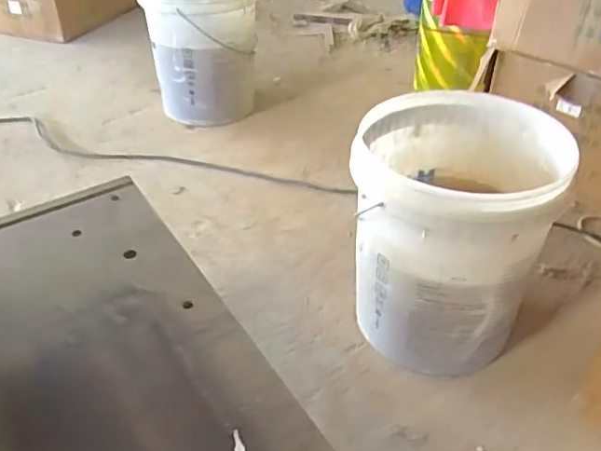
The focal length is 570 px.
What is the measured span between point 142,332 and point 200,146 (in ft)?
3.54

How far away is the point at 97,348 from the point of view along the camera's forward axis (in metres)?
0.55

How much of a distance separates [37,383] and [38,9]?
228.8 cm

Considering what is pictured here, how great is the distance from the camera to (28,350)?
544mm

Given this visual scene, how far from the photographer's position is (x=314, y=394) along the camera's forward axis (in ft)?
2.93

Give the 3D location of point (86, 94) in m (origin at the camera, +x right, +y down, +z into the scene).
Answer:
(-0.705, -0.431, 1.870)

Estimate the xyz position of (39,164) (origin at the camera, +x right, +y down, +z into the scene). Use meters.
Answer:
(-0.711, -0.166, 1.547)

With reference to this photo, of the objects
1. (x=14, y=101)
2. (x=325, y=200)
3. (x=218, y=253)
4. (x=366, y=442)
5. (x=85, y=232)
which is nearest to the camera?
(x=85, y=232)

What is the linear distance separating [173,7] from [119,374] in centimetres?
118.8

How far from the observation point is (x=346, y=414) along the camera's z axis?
0.87 metres

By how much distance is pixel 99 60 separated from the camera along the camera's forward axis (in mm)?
2185

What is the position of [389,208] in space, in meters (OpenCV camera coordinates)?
(0.120, -0.023, 0.759)

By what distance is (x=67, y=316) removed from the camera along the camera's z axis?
23.21 inches

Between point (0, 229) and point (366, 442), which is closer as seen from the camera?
point (0, 229)

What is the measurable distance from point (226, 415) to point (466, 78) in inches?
49.41

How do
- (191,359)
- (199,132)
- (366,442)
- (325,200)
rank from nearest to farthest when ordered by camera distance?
(191,359) < (366,442) < (325,200) < (199,132)

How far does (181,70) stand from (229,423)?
4.221 feet

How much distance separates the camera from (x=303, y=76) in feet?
6.62

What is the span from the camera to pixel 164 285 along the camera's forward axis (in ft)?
2.08

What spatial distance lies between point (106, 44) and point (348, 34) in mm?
1003

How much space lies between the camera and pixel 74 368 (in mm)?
532

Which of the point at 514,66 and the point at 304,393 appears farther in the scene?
the point at 514,66
